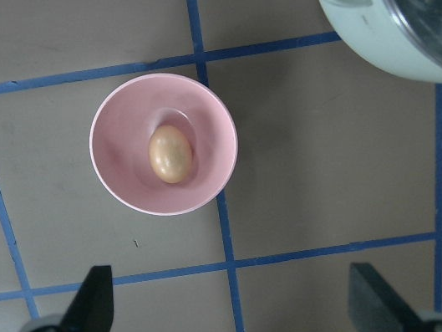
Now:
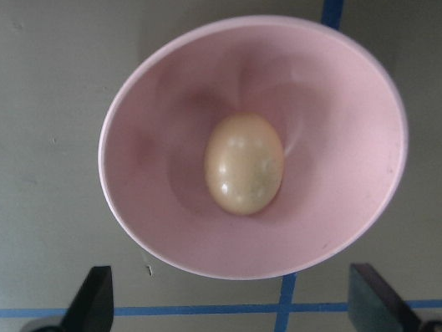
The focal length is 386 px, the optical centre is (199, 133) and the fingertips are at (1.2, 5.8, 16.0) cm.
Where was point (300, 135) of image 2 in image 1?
[202, 137]
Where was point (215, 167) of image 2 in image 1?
[154, 158]
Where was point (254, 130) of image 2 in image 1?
[169, 133]
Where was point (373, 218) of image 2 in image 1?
[232, 168]
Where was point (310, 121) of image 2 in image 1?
[204, 128]
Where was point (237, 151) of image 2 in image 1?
[162, 145]
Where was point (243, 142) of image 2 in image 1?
[164, 140]
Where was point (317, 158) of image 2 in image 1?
[213, 149]
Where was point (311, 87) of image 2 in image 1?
[197, 110]
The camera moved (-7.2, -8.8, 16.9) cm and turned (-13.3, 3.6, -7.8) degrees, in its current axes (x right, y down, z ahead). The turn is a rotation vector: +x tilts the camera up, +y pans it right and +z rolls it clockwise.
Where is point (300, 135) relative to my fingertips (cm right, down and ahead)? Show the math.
Match in image 1: (202, 137)
Lens distortion: small
With the camera's turn undone = (202, 137) rotated by (13.3, -3.6, 7.8) degrees = (183, 45)
Parallax in x = 183 - 300 = -117 px
Pixels from centre = 183 - 199 = -16 px
Depth = (focal length * move right - pixels from centre * move ahead) / parallax = (386 * (-7.2) - (-16) * 16.9) / (-117) = (-2779.2 - (-270.4)) / (-117) = -2508.8 / (-117) = 21.4 cm
Right of the camera = (x - centre x) * depth / focal length = (300 - 199) * 21.4 / 386 = 5.6 cm
Down from the camera = (y - centre y) * depth / focal length = (135 - 133) * 21.4 / 386 = 0.1 cm
From the fingertips = (right, down, depth) - fingertips = (5.6, 0.1, 21.4) - (1.2, 5.8, 16.0) = (4.4, -5.7, 5.4) cm
Would closing now pinch that exact spot? no
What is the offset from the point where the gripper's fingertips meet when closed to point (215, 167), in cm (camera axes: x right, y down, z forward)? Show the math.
Match in image 1: (154, 158)
Lens distortion: small
With the camera's turn undone = (154, 158) rotated by (13.3, -3.6, 7.8) degrees = (132, 60)
Parallax in y = 60 - 167 = -107 px
Pixels from centre = 60 - 133 = -73 px
Depth = (focal length * move down - pixels from centre * move ahead) / parallax = (386 * (-8.8) - (-73) * 16.9) / (-107) = (-3396.8 - (-1233.7)) / (-107) = -2163.1 / (-107) = 20.2 cm
Right of the camera = (x - centre x) * depth / focal length = (215 - 199) * 20.2 / 386 = 0.8 cm
Down from the camera = (y - centre y) * depth / focal length = (167 - 133) * 20.2 / 386 = 1.8 cm
From the fingertips = (right, down, depth) - fingertips = (0.8, 1.8, 20.2) - (1.2, 5.8, 16.0) = (-0.4, -4.0, 4.2) cm
Would closing now pinch that exact spot? no
